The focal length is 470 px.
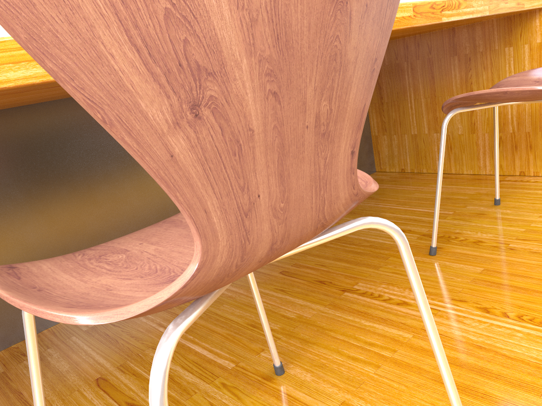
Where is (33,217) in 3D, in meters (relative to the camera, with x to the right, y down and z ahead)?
(-0.59, 0.04, 1.17)

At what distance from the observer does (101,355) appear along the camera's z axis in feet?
3.40

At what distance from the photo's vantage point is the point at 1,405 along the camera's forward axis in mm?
923

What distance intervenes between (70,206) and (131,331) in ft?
1.22

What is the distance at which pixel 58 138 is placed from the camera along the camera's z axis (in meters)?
1.20

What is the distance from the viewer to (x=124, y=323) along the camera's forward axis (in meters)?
1.16

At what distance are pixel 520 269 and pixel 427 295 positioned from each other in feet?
0.74

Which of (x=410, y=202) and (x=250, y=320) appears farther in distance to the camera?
(x=410, y=202)

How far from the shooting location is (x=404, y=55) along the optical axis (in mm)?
1870

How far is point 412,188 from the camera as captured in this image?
5.88ft

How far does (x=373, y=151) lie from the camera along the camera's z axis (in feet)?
6.97

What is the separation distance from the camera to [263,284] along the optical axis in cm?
123

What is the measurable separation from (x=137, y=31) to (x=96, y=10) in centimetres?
2

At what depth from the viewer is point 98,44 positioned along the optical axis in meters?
0.25

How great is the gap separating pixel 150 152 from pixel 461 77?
5.59ft

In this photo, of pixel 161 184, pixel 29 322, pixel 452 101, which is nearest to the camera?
pixel 161 184

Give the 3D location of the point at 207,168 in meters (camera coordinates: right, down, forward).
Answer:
(-0.04, -0.02, 0.31)

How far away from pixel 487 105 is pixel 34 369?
42.8 inches

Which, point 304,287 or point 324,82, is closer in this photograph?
point 324,82

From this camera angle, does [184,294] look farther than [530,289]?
No

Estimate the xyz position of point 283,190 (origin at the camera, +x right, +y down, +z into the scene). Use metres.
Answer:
(0.01, -0.01, 0.37)

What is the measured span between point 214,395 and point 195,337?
22 centimetres

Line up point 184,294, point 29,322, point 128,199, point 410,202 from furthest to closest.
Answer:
point 410,202 → point 128,199 → point 29,322 → point 184,294
